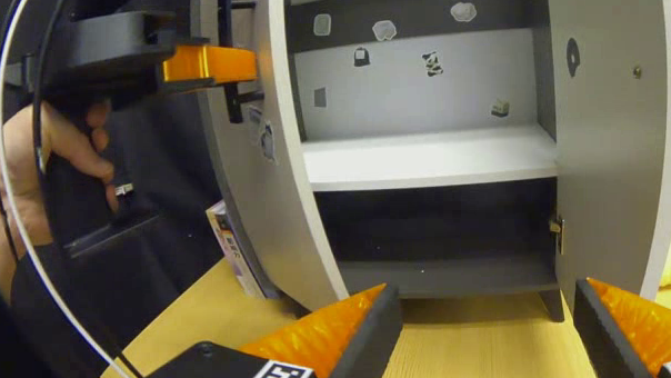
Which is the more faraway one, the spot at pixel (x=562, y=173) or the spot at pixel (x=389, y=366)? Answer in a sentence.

The spot at pixel (x=389, y=366) is the farther one.

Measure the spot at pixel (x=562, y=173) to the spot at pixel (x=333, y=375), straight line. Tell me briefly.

Somewhere around 37.3 centimetres.

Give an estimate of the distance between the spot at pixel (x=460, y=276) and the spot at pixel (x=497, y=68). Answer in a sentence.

I'd say 42.3 centimetres.

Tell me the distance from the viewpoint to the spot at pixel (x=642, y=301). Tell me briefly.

Somewhere near 8.7 centimetres.

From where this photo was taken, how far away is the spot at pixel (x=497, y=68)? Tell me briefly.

55.8 centimetres, roughly.

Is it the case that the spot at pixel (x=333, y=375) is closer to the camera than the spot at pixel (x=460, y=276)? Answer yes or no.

yes

